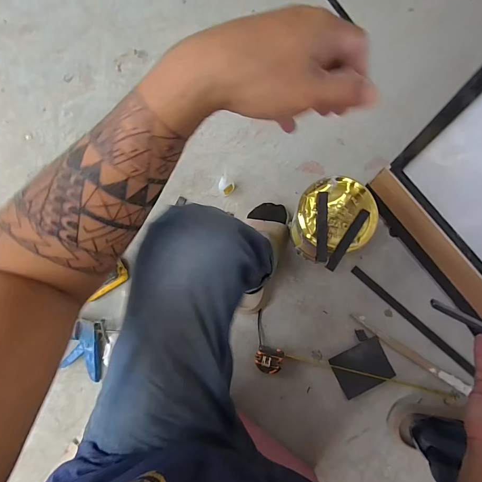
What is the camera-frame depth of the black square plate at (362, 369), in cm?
77.4
